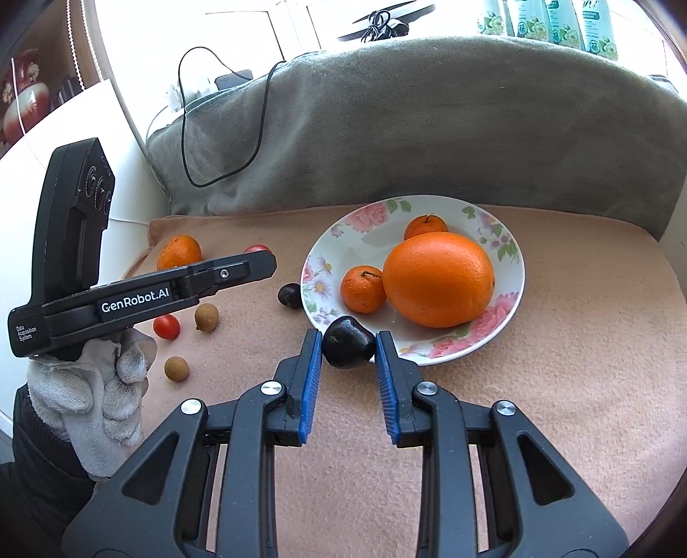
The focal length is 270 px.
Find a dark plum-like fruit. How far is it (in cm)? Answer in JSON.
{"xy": [347, 348], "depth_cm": 11.3}
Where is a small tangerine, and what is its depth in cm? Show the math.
Position in the image: (363, 289)
Edge pixels: (358, 266), (366, 314)
Size in the image = √((366 - 358)² + (314 - 266)²) = 49 px
Actual size ≈ 3.7 cm
Distance = focal length × actual size / size in the image = 270 × 3.7 / 49 = 20.4 cm
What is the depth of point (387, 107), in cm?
20.1
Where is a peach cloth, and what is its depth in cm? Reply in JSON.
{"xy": [558, 365], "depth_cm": 13.0}
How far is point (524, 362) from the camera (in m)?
0.143
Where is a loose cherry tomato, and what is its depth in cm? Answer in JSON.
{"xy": [167, 326], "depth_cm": 24.3}
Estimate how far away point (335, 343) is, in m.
0.115
